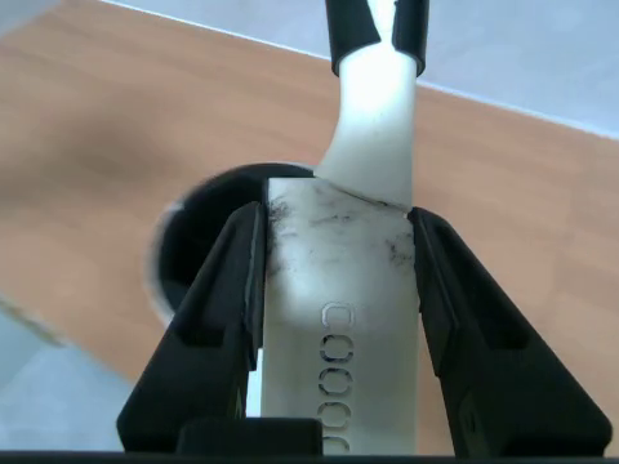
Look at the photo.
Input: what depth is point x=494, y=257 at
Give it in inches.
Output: 20.6 inches.
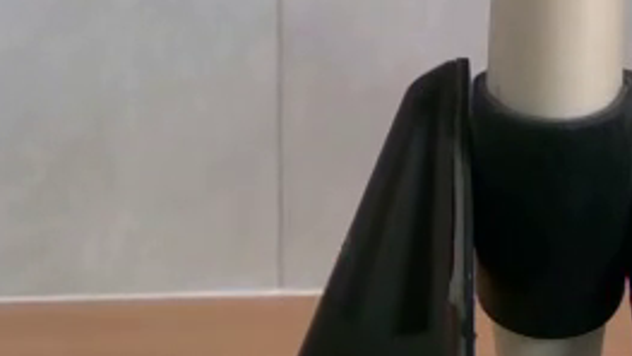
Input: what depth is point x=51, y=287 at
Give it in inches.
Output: 28.1 inches.
